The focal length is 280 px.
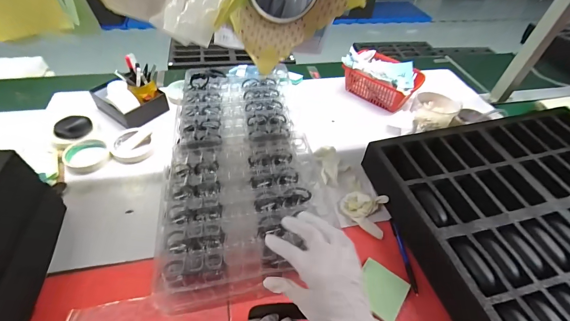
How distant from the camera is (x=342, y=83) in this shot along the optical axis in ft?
2.961

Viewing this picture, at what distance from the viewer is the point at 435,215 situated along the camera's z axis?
0.484m

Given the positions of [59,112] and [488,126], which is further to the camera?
[59,112]

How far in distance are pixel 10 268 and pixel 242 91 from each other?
50.8 centimetres

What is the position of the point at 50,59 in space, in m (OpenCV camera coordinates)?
(-1.022, -0.439, 1.212)

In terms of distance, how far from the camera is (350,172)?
24.86 inches

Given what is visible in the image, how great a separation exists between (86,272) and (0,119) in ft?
1.648

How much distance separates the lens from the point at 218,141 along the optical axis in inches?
22.40

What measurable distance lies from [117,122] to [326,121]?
534mm

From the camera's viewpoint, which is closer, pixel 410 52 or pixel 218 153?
pixel 218 153

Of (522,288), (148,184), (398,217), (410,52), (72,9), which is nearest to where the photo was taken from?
(72,9)

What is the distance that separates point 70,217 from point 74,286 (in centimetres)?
13.6

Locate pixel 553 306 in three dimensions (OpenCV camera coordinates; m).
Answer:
(0.380, 0.207, 0.393)

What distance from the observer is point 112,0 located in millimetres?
226

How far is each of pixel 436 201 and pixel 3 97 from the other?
110.5 centimetres

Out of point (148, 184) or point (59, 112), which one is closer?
point (148, 184)

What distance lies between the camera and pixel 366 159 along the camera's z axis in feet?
1.990

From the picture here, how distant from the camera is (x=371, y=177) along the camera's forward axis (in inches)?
23.65

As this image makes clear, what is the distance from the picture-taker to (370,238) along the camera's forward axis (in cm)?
52.3

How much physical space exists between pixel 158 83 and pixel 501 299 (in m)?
0.947

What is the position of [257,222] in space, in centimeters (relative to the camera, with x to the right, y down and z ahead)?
(-4.4, 9.9, 44.6)

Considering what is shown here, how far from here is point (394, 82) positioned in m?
0.777

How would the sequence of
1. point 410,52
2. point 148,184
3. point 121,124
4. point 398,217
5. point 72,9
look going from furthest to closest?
point 410,52 → point 121,124 → point 148,184 → point 398,217 → point 72,9
